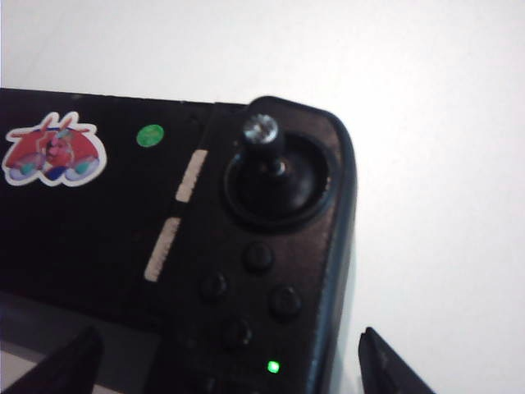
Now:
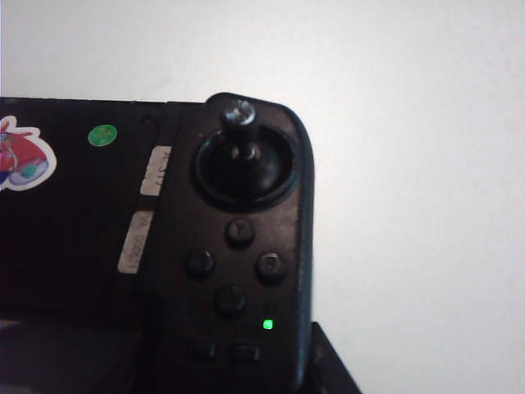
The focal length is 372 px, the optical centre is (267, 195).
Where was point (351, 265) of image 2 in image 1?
[444, 295]
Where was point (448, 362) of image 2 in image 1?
out of view
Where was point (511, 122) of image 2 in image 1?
out of view
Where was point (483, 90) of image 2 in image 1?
out of view
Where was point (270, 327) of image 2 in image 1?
moved
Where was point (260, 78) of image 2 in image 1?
[349, 52]
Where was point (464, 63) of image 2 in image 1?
out of view
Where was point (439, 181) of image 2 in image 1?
out of view
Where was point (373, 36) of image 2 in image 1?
out of view
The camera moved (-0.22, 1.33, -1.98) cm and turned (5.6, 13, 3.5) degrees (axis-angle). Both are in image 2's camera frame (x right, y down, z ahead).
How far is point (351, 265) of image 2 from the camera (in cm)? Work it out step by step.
Match in image 1: (444, 295)
Lens distortion: small
Corrected for the turn = (444, 295) rotated by (-5.6, -13, -3.5) degrees = (359, 318)
Disparity in y = 318 − 265 = 53 px
Pixels from centre = 318 − 195 = 123 px
Depth = (focal length × move down − pixels from centre × move ahead) / disparity = (372 × 1.33 − 123 × (-1.98)) / 53 = (494.76 − (-243.54)) / 53 = 738.3 / 53 = 13.9 cm
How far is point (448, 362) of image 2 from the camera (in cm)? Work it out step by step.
Match in image 1: out of view, so can't triangulate
Depth by eye ≈ 12.5 cm
